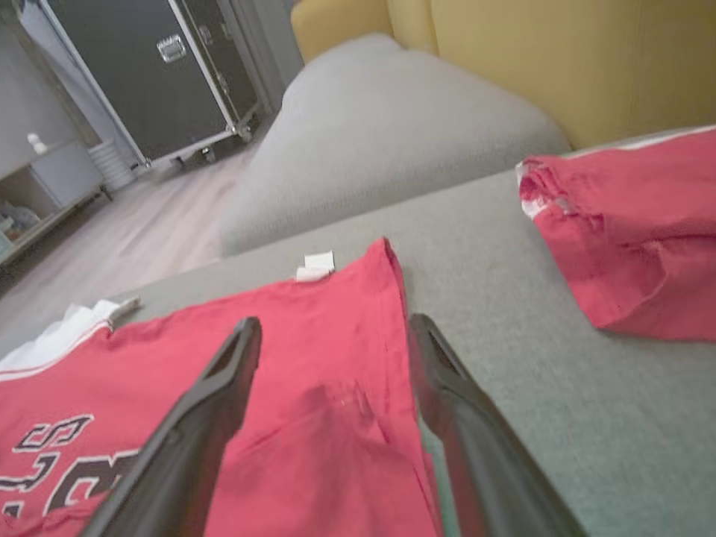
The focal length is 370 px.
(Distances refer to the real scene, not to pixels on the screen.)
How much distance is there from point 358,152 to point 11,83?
3322 millimetres

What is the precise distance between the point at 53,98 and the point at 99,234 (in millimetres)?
1630

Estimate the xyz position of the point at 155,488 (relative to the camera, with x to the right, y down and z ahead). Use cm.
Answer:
(-3.4, 3.7, 5.6)

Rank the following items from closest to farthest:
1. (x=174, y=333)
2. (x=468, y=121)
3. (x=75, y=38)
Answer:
(x=174, y=333)
(x=468, y=121)
(x=75, y=38)

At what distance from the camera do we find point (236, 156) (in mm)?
2499

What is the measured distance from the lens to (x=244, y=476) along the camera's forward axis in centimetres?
15.6

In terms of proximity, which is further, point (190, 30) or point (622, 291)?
point (190, 30)

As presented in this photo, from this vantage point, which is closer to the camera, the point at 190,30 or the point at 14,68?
the point at 190,30

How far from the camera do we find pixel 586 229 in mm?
206

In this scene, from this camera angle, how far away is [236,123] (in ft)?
8.154

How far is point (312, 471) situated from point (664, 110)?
1.830 feet

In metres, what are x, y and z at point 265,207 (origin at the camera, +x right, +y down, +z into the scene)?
(-0.145, -0.096, 0.577)

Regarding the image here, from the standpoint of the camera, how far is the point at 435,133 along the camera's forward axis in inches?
22.45

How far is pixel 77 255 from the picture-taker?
1900mm

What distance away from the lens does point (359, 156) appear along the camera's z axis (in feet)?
1.922

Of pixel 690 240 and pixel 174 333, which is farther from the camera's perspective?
pixel 174 333

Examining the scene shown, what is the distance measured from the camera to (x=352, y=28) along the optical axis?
94.37 inches

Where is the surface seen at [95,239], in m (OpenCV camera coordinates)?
(-1.534, -0.173, 2.033)

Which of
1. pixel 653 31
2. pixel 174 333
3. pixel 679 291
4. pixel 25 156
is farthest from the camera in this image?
pixel 25 156

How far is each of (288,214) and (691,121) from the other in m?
0.515

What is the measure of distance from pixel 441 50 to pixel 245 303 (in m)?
1.311

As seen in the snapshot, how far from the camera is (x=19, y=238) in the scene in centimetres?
197.8

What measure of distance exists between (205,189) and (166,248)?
666 mm
